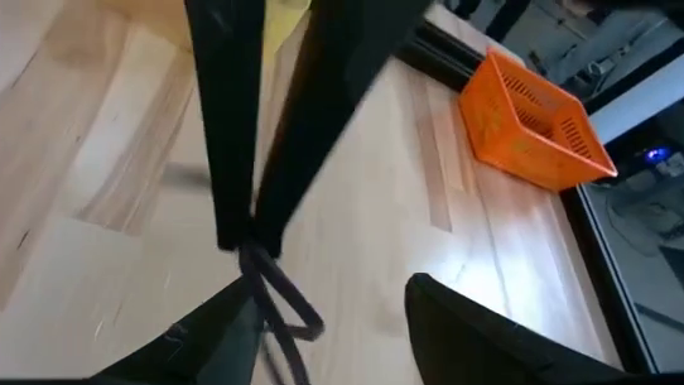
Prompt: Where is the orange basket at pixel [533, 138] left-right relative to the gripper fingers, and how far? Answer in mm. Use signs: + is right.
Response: +195

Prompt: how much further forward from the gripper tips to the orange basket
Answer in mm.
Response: 273

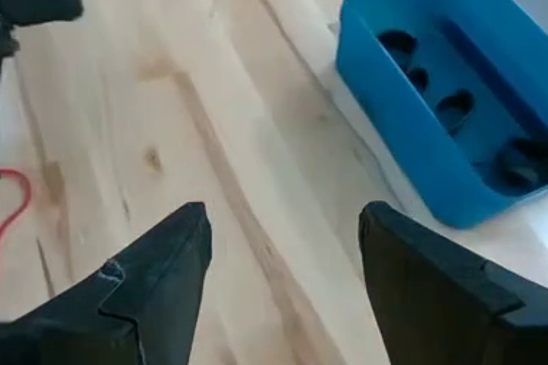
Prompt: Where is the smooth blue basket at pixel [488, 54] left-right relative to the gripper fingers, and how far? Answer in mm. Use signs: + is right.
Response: +183

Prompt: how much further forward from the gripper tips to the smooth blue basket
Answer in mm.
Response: 283

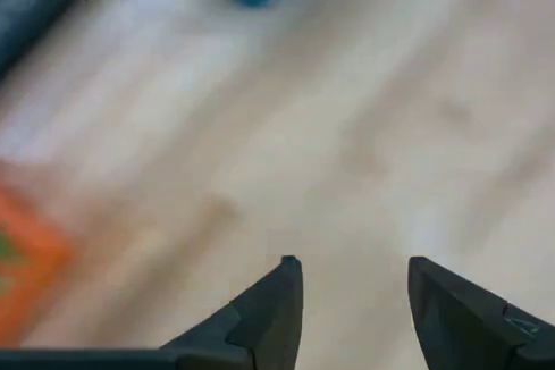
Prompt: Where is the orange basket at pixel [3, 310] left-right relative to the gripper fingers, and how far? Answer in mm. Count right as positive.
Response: -227

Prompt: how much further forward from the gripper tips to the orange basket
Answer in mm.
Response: 111

